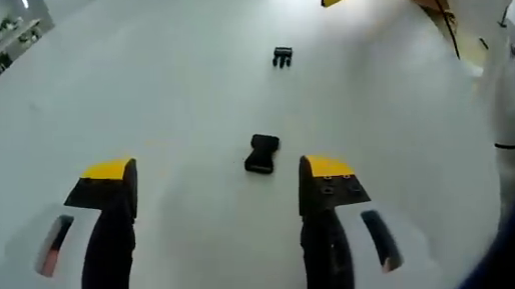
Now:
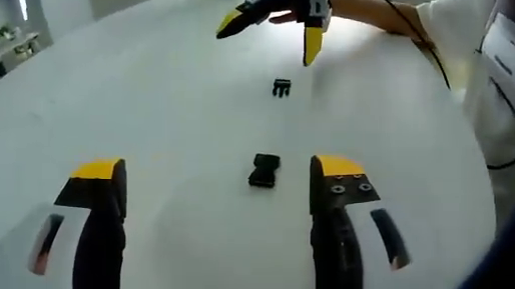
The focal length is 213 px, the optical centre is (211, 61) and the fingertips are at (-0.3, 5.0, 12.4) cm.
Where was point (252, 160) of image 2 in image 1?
[249, 141]
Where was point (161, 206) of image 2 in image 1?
[159, 196]
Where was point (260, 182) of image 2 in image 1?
[257, 167]
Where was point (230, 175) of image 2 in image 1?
[228, 159]
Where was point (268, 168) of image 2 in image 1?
[266, 150]
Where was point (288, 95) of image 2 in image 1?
[289, 66]
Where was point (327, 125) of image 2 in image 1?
[330, 101]
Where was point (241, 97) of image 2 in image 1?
[241, 71]
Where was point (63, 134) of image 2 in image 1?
[64, 125]
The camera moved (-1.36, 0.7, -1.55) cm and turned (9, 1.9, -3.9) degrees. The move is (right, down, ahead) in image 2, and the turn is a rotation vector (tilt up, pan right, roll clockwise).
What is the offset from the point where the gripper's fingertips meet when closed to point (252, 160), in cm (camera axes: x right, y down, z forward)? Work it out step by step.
Match in image 1: (249, 141)
Lens distortion: too large to triangulate
Depth by eye ≈ 16.1 cm
Right of the camera ≈ 3.4 cm
Down from the camera ≈ 8.2 cm
Offset = (right, down, depth) - fingertips = (3.4, 8.2, 16.1) - (-0.3, 5.0, 12.4) = (3.7, 3.2, 3.7) cm
Between the fingers? no
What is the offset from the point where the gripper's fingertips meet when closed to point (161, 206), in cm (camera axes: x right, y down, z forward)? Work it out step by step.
Match in image 1: (159, 196)
Lens distortion: too large to triangulate
Depth by eye ≈ 13.1 cm
Right of the camera ≈ -3.8 cm
Down from the camera ≈ 11.0 cm
Offset = (right, down, depth) - fingertips = (-3.8, 11.0, 13.1) - (-0.3, 5.0, 12.4) = (-3.5, 6.0, 0.7) cm
Between the fingers? no
